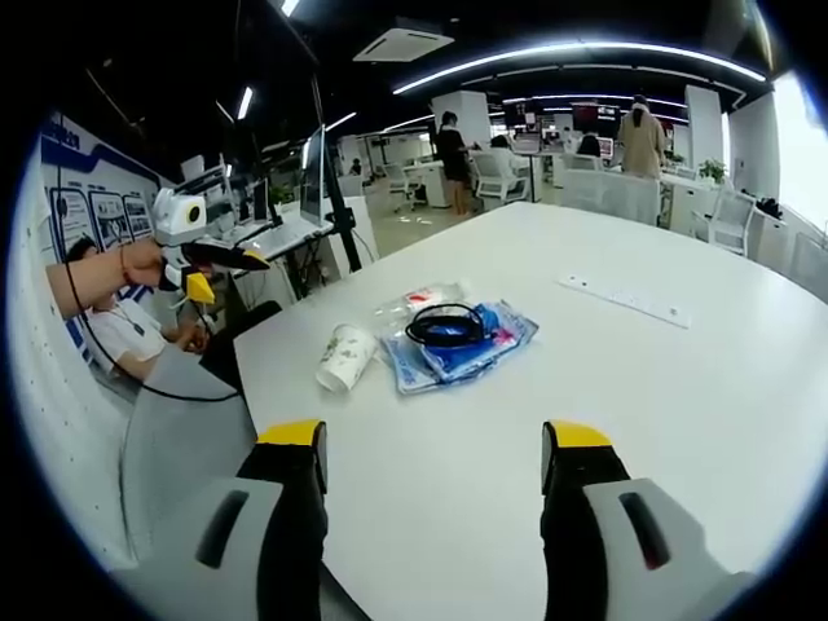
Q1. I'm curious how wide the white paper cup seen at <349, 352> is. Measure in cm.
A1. Around 5.6 cm across.

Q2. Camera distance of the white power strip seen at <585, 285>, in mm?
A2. The depth is 482 mm.

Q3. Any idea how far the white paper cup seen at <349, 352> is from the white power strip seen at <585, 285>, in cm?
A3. It's about 45.0 cm.

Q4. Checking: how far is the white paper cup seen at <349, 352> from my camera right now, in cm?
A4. Maybe 35.2 cm.

